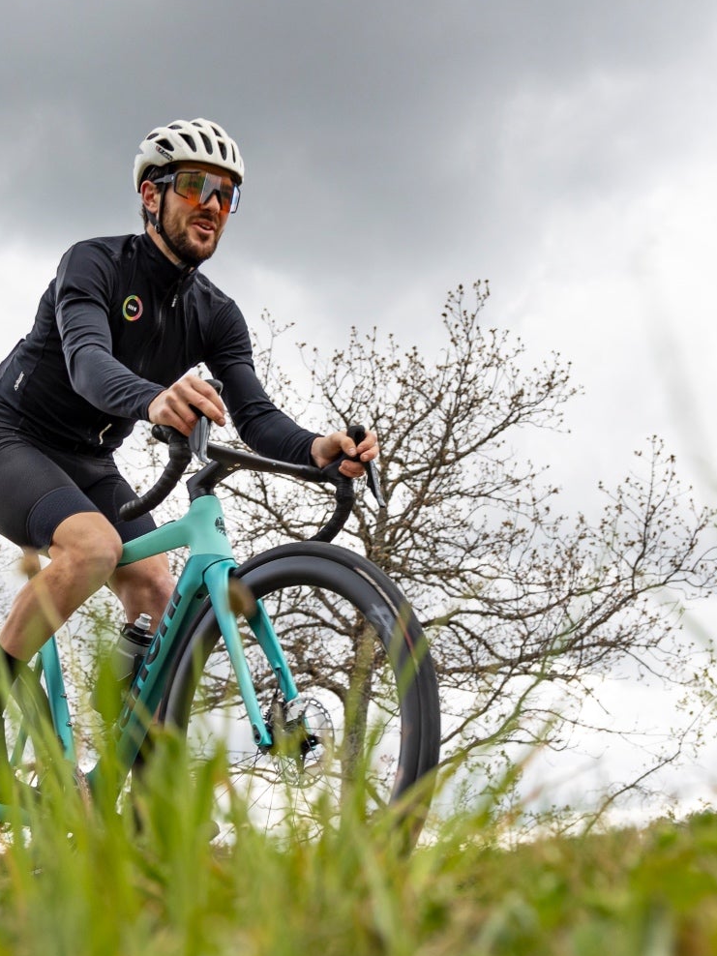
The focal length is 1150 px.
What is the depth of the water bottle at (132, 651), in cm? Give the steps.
Edge pixels: (143, 614), (124, 680)
True size ≈ 29.1 cm
Apparent size = sqrt((143 - 124)^2 + (680 - 614)^2) = 69 px
Distance = focal length * true size / apparent size = 1150 * 29.1 / 69 = 485.0 cm
